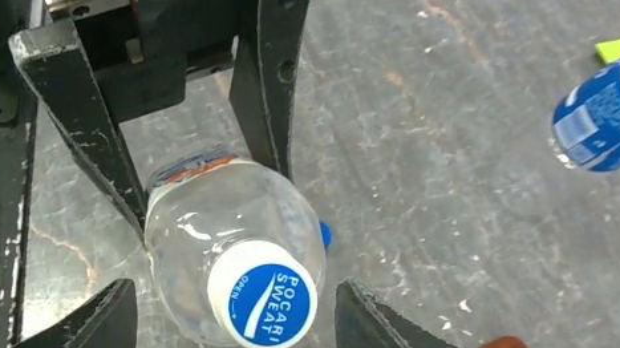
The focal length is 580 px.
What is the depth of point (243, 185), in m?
0.204
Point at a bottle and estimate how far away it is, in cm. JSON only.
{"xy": [218, 193], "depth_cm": 20.3}
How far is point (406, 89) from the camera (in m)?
0.554
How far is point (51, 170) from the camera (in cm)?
47.2
